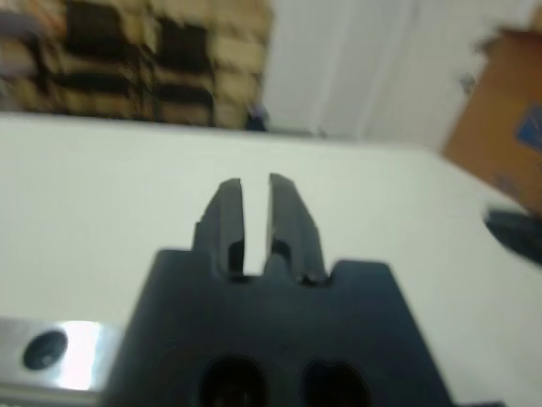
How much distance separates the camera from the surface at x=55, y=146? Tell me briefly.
39.4 cm or so.

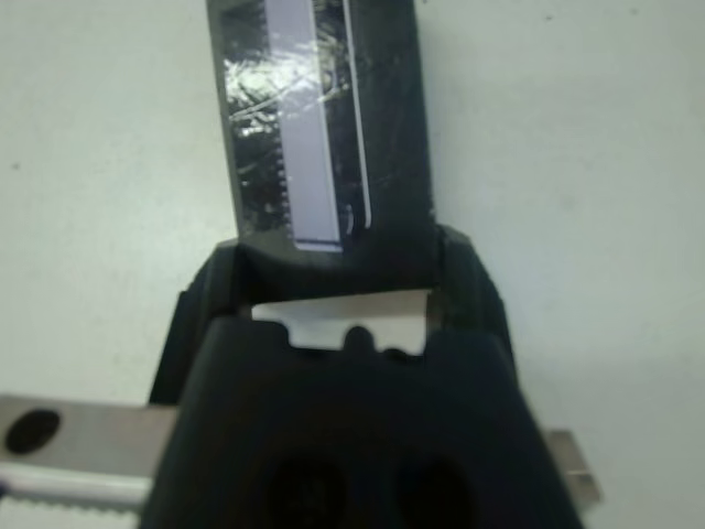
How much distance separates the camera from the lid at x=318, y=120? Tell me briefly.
9.0 cm or so.

